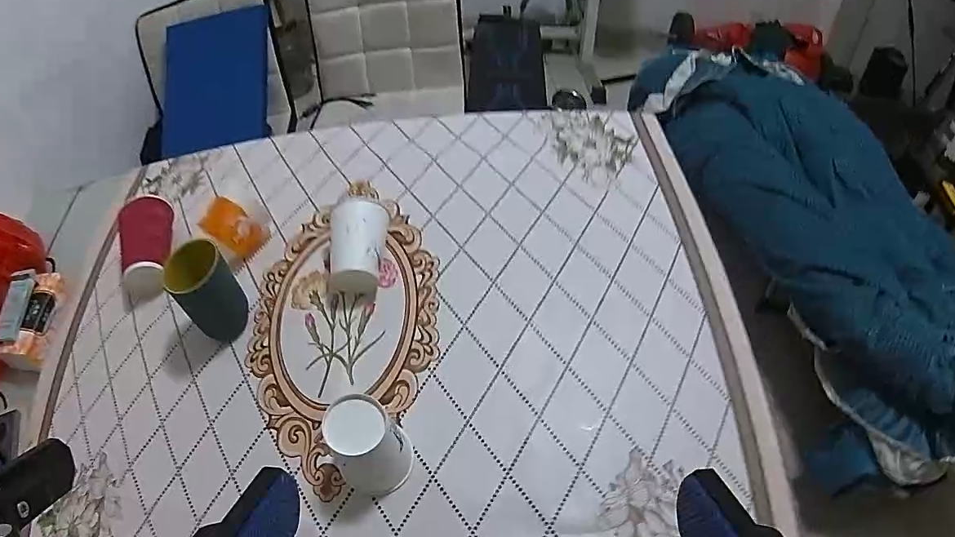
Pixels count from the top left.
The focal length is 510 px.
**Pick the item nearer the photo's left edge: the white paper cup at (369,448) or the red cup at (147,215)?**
the red cup

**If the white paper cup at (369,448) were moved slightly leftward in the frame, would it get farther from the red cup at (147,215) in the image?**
no

